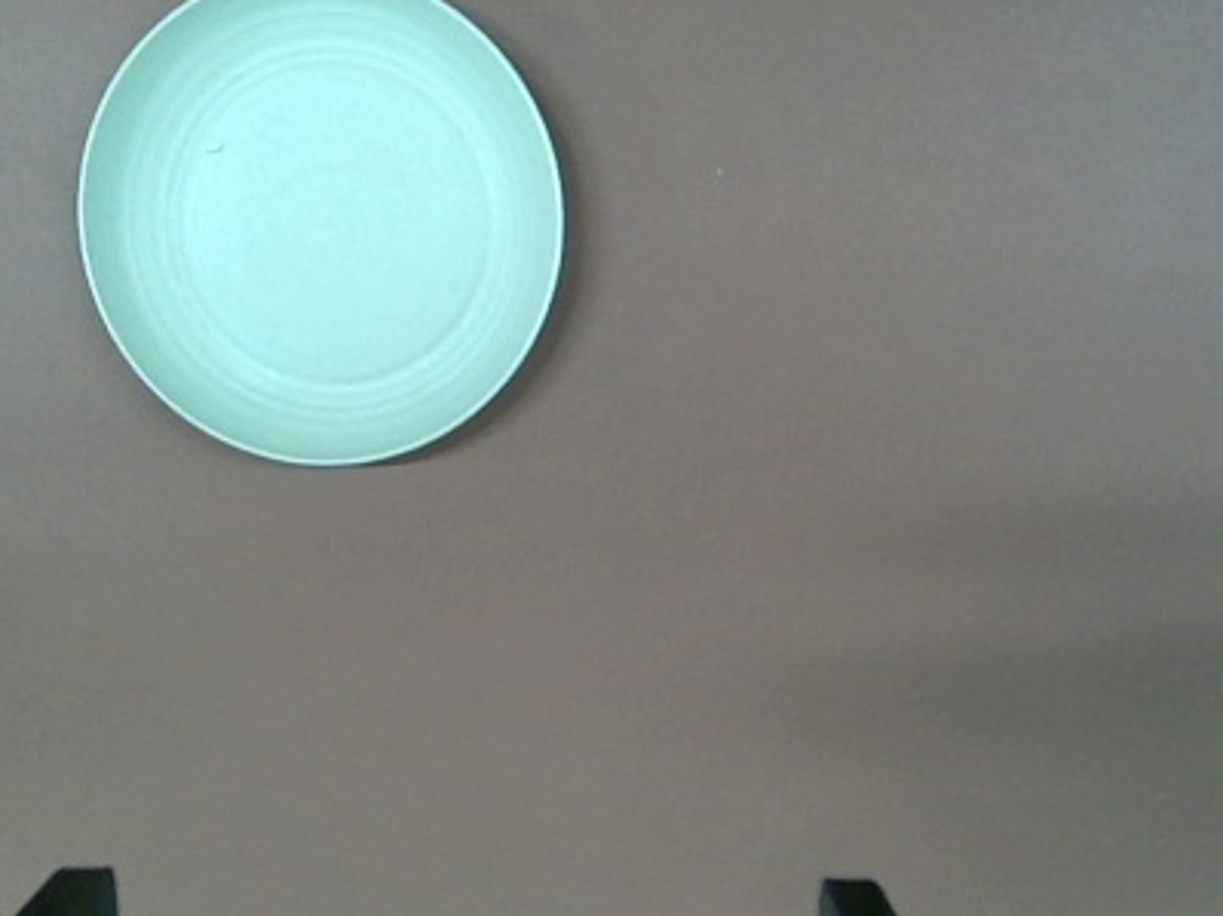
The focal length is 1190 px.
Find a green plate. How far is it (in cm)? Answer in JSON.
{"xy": [320, 188], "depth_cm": 56.6}
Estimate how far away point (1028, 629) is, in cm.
58.2
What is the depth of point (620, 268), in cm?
56.7
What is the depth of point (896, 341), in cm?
56.3
